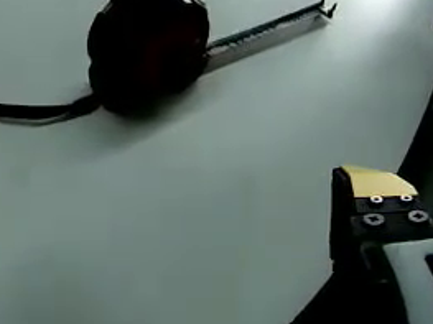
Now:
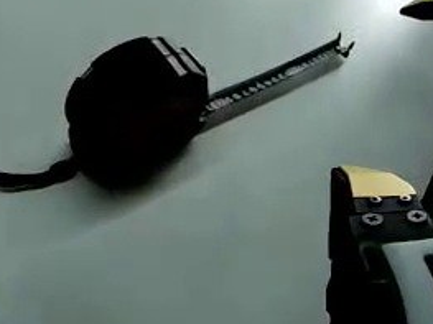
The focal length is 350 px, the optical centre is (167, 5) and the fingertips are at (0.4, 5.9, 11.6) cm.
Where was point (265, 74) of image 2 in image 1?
[257, 28]
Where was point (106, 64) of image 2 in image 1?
[122, 0]
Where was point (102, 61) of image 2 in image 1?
out of view
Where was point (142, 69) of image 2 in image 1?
[153, 2]
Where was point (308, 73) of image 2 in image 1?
[296, 29]
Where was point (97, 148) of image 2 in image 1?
[117, 77]
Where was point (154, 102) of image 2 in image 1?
[167, 25]
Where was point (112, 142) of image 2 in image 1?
[129, 73]
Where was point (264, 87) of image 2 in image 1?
[256, 38]
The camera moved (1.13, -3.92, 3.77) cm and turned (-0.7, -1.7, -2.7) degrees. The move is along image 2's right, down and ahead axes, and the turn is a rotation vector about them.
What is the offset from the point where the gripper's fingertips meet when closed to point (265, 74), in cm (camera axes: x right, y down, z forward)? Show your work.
Same point in image 1: (257, 28)
Lens distortion: small
Without the rotation = (257, 28) rotated by (0.7, 1.7, 2.7) degrees = (267, 28)
Parallax in y = 28 − 74 = -46 px
Pixels from centre = 28 − 5 = 23 px
Depth = (focal length × move down − pixels from centre × move ahead) ÷ parallax = (350 × (-3.92) − 23 × 3.77) ÷ (-46) = (-1372 − 86.71) ÷ (-46) = -1458.71 ÷ (-46) = 31.7 cm
Right of the camera ≈ 9.3 cm
Down from the camera ≈ 6.6 cm
From the fingertips = (right, down, depth) − fingertips = (9.3, 6.6, 31.7) − (0.4, 5.9, 11.6) = (8.9, 0.7, 20.1) cm
Between the fingers? no
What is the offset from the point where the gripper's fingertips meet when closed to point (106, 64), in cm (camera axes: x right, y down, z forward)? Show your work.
Same point in image 1: (122, 0)
Lens distortion: small
Without the rotation = (122, 0) rotated by (0.7, 1.7, 2.7) degrees = (133, -6)
Parallax in y = -6 − 64 = -70 px
Pixels from centre = -6 − 5 = -11 px
Depth = (focal length × move down − pixels from centre × move ahead) ÷ parallax = (350 × (-3.92) − (-11) × 3.77) ÷ (-70) = (-1372 − (-41.47)) ÷ (-70) = -1330.53 ÷ (-70) = 19.0 cm
Right of the camera = (x − centre x) × depth ÷ focal length = (106 − 167) × 19.0 ÷ 350 = -3.3 cm
Down from the camera = (y − centre y) × depth ÷ focal length = (64 − 5) × 19.0 ÷ 350 = 3.2 cm
From the fingertips = (right, down, depth) − fingertips = (-3.3, 3.2, 19.0) − (0.4, 5.9, 11.6) = (-3.7, -2.7, 7.4) cm
Between the fingers? no
